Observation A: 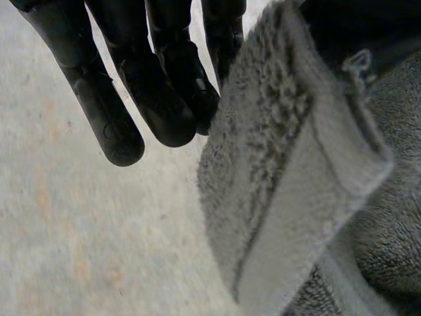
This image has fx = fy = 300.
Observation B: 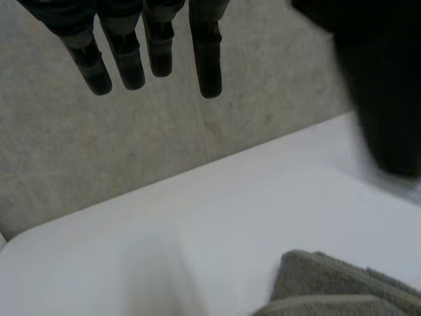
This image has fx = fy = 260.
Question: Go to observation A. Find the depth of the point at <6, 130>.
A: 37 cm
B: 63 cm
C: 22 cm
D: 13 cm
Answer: B: 63 cm

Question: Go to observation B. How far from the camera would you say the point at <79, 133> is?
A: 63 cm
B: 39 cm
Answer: A: 63 cm

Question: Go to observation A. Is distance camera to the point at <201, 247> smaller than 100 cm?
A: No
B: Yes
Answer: B: Yes

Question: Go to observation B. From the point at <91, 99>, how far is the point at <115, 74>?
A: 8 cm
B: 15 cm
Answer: A: 8 cm

